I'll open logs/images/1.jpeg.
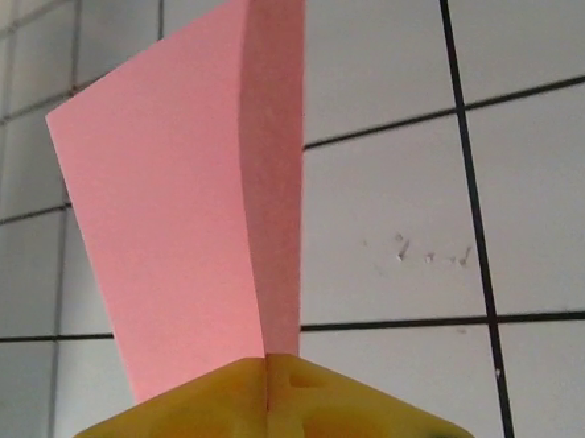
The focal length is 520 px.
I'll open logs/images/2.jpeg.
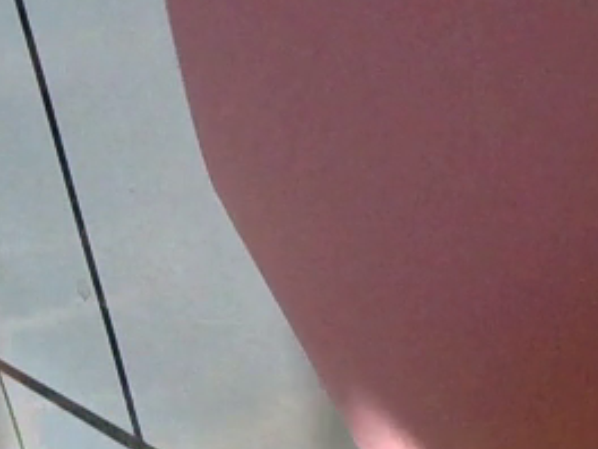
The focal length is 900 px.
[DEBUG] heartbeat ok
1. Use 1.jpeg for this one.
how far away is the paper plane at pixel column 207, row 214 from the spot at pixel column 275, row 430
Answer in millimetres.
The distance is about 62 mm.
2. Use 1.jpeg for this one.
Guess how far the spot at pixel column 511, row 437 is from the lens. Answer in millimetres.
It's roughly 227 mm from the lens.
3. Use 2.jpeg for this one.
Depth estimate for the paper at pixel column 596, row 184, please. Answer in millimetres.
65 mm or so.
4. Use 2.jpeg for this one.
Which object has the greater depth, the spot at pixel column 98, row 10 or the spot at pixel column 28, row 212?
The spot at pixel column 28, row 212, I'd say.
